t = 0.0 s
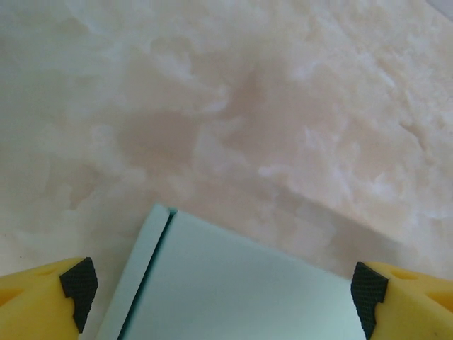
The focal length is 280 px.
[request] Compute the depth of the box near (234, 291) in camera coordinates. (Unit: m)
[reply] 0.135
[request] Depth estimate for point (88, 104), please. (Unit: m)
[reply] 0.131
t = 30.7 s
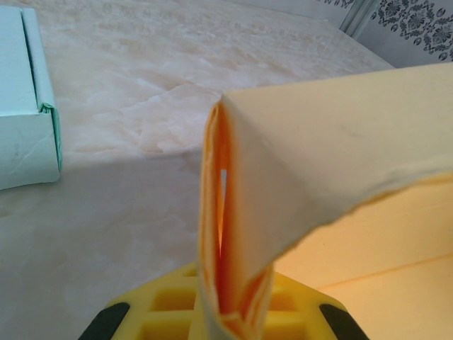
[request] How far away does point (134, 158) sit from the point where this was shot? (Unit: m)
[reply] 0.169
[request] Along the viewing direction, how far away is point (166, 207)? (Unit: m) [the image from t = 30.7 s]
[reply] 0.152
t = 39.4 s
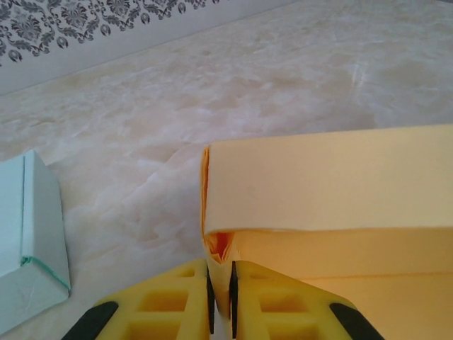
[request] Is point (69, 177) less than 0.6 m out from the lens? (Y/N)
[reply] Y
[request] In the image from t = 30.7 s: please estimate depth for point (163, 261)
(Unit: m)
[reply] 0.131
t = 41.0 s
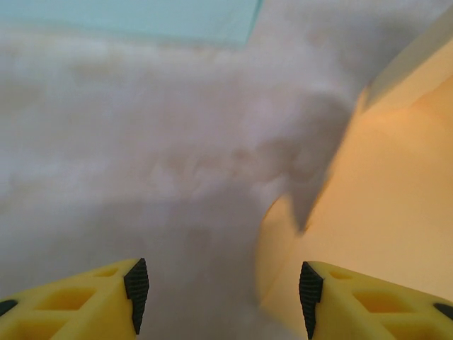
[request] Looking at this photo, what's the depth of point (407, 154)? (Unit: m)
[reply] 0.180
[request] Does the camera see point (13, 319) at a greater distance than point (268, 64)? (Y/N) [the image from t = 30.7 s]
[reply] N
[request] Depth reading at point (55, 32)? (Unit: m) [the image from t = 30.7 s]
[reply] 0.238
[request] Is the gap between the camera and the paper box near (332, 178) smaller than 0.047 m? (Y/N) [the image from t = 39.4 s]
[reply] N
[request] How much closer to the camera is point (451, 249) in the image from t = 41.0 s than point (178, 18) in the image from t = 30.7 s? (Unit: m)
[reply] 0.193
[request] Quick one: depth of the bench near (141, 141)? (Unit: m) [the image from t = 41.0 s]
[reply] 0.147
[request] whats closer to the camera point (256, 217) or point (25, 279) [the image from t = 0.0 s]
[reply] point (25, 279)
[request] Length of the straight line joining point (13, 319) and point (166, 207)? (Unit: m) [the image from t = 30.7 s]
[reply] 0.077
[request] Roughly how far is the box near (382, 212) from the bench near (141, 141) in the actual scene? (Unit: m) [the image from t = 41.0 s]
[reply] 0.140
